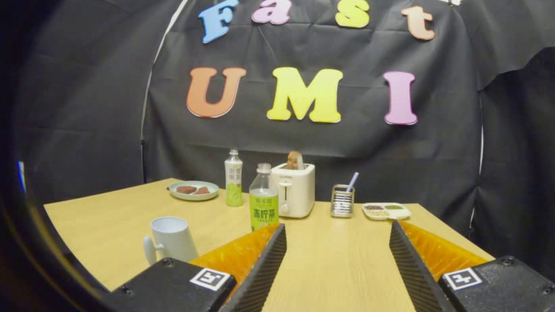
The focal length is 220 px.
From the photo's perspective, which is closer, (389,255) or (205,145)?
(389,255)

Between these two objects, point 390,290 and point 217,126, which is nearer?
point 390,290

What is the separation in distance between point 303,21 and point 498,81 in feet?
3.423

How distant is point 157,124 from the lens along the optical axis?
1084 millimetres

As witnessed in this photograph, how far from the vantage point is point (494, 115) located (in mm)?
589

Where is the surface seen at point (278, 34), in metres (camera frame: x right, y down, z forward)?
(-0.041, -0.697, 0.946)

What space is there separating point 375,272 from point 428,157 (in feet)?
2.389

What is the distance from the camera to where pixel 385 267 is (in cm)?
34.6

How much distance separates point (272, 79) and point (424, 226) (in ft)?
3.012

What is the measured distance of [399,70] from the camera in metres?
0.823

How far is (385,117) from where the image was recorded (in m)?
0.845

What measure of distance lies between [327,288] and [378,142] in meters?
0.743

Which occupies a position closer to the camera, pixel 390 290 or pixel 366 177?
pixel 390 290

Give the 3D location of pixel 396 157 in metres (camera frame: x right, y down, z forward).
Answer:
(0.513, 0.015, 0.844)

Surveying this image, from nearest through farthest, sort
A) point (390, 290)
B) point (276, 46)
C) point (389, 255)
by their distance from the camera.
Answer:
point (390, 290), point (389, 255), point (276, 46)

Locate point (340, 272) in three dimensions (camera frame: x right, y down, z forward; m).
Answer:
(0.100, 0.265, 0.352)

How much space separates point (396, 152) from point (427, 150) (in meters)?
0.155

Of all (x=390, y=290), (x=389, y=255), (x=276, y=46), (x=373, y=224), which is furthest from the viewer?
(x=276, y=46)

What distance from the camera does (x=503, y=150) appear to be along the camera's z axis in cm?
53.9

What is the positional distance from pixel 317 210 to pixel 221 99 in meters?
0.730

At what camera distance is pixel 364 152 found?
0.873 m

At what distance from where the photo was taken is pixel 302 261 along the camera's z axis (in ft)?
1.340

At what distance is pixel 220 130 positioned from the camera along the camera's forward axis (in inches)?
39.86
